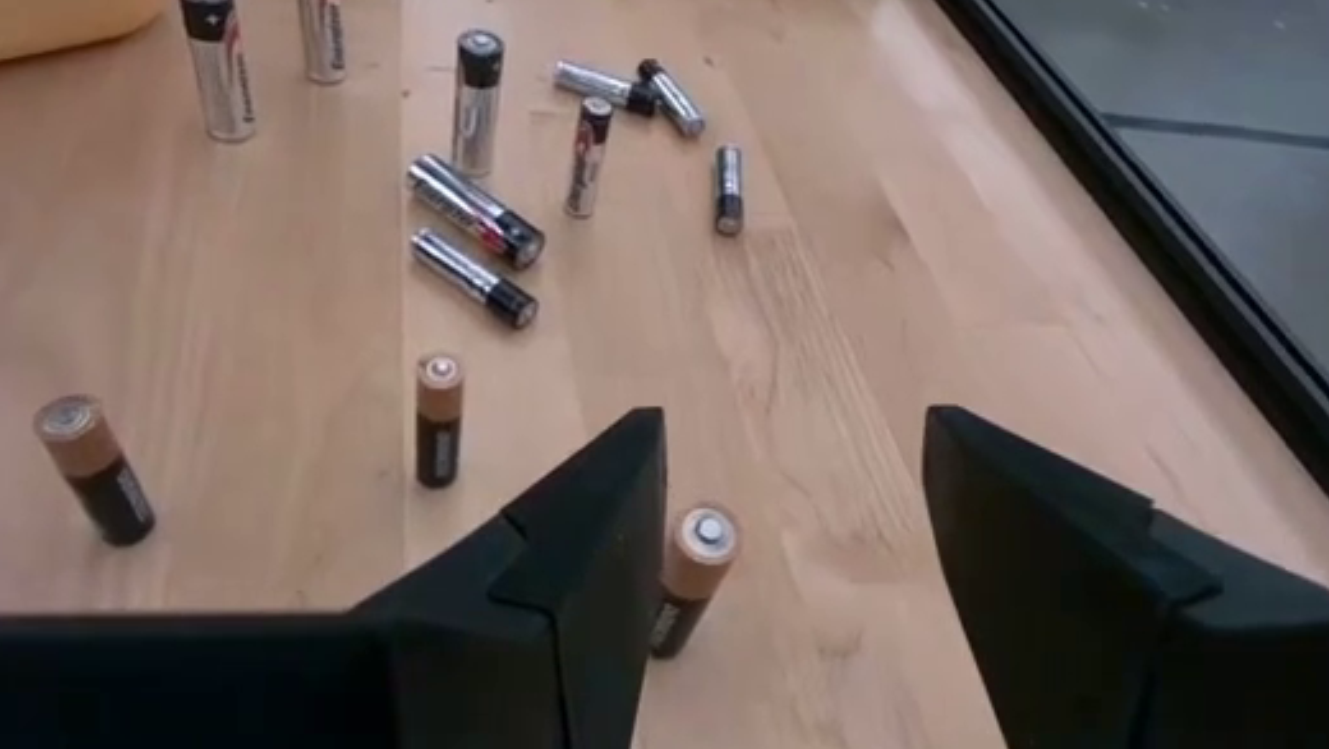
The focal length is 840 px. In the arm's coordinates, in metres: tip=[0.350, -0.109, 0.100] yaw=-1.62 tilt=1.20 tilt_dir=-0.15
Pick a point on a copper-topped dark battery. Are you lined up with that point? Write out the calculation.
Copper-topped dark battery: pixel (693, 566)
Going straight down, the gripper lands at: (647, 736)
Offset right in the picture ≈ -0.001 m
Offset up in the picture ≈ 0.015 m
Picture right, in the arm's axes = (cos(yaw), sin(yaw)) = (cos(-1.62), sin(-1.62)) = (-0.049, -0.999)
Picture up, in the arm's axes = (-sin(yaw), cos(yaw)) = (0.999, -0.049)
Move = offset right × picture right + offset up × picture up = -0.001 × (-0.049, -0.999) + 0.015 × (0.999, -0.049) = (0.015, 0.000) m
Target = tip + move = (0.350, -0.109) + (0.015, 0.000) = (0.365, -0.109) m
Distance to move = √(0.015² + 0.000²) = 0.015 m
Lined up (within 0.02 m)? 0.015 < 0.02, so yes
